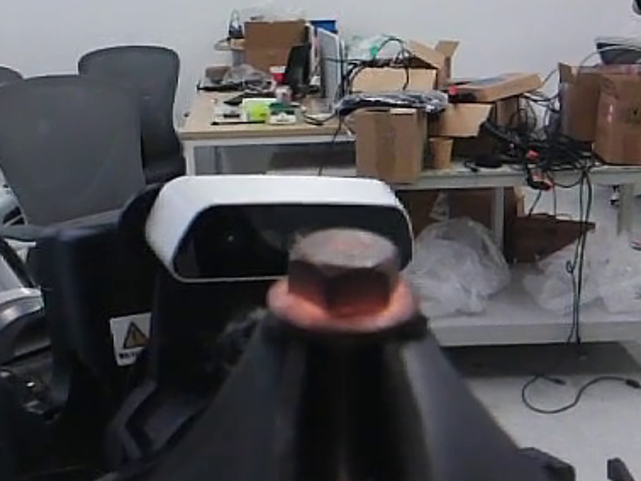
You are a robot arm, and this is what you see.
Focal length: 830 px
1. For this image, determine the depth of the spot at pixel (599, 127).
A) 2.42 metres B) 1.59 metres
A
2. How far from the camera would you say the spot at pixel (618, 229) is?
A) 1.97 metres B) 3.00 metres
B
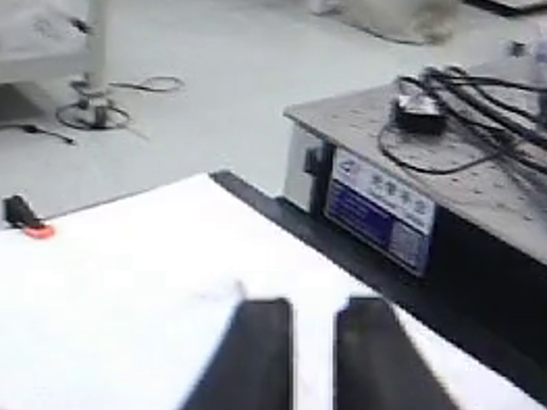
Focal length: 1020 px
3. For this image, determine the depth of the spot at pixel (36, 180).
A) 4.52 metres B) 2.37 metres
B
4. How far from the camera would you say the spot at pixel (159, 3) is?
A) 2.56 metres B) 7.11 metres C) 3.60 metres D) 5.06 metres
C
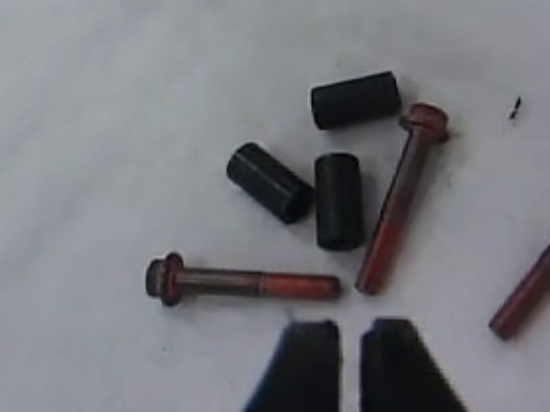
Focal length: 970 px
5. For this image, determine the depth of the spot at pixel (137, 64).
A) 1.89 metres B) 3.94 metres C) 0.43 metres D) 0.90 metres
C
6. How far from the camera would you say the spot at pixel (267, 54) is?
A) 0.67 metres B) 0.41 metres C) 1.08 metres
B
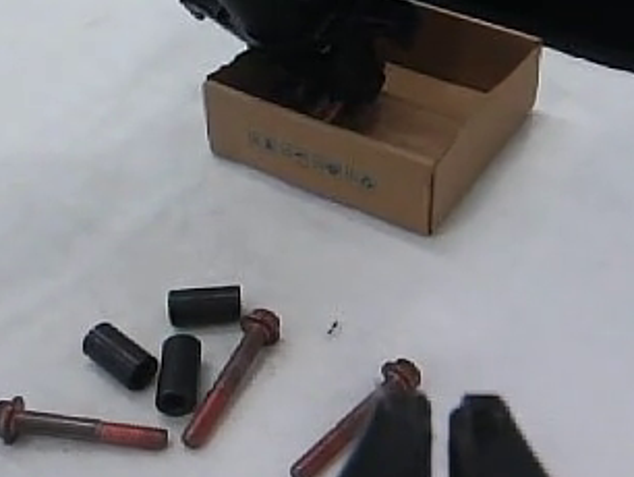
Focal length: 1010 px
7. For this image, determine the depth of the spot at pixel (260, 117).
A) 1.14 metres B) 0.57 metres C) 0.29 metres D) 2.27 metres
B
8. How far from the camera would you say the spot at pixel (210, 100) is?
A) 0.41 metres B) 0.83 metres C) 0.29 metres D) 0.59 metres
D
